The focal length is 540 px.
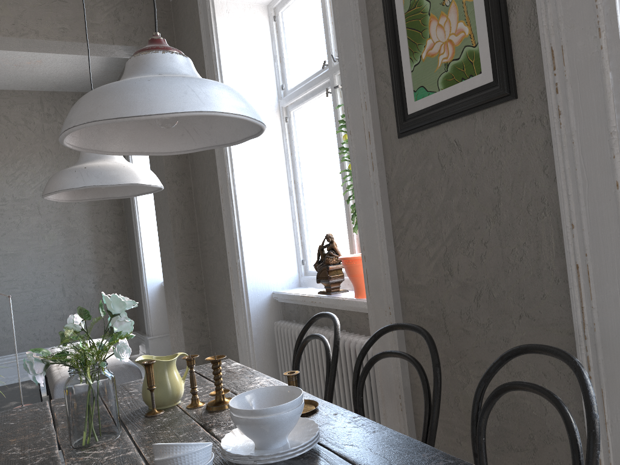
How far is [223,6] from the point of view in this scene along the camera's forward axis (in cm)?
337

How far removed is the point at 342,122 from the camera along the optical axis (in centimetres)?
265

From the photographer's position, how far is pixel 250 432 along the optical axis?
122 cm

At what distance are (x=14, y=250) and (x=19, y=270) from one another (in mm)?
233

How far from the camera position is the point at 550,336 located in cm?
144

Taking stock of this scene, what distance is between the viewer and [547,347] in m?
1.25

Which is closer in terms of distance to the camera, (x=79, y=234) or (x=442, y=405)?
(x=442, y=405)

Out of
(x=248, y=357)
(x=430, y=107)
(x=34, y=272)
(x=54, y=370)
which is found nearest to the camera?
(x=430, y=107)

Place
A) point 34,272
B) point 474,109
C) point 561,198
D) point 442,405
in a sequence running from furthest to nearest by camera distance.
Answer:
point 34,272 → point 442,405 → point 474,109 → point 561,198

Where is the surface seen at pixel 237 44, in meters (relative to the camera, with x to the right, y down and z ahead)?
(-0.61, -1.19, 3.40)

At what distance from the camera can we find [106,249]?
662 cm

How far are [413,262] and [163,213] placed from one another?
9.15ft

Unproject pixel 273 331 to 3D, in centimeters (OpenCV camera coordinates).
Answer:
(-38, 63, 341)

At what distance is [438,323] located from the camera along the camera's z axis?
1828 millimetres

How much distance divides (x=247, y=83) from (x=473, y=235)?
2.24 metres

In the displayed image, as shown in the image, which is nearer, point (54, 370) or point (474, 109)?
point (474, 109)

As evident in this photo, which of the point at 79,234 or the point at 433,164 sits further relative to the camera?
the point at 79,234

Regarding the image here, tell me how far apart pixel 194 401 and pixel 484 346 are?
36.8 inches

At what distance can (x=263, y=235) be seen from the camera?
3.41m

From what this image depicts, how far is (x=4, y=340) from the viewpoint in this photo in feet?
19.8

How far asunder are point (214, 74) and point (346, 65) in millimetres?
1555

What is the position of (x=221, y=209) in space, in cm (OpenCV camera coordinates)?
(-75, -15, 361)

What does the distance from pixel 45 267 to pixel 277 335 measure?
4.23 metres
